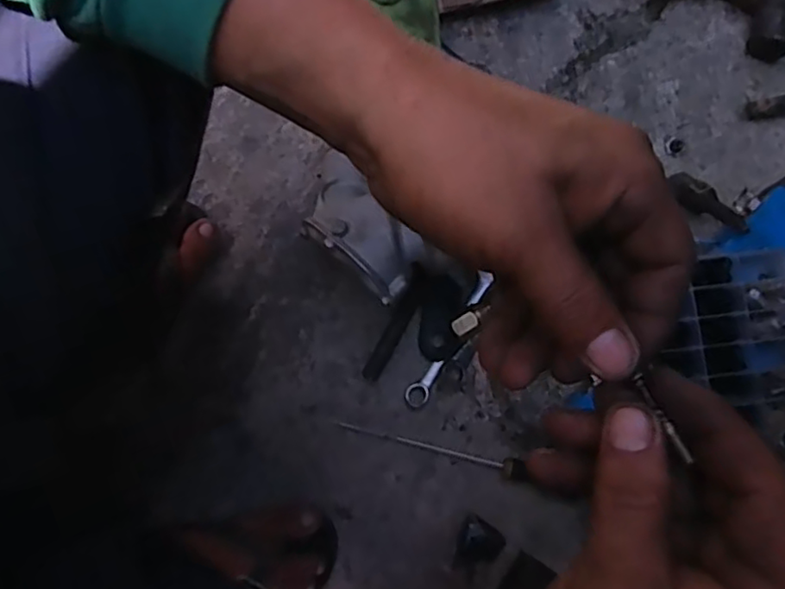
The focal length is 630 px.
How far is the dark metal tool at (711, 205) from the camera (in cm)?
58.3
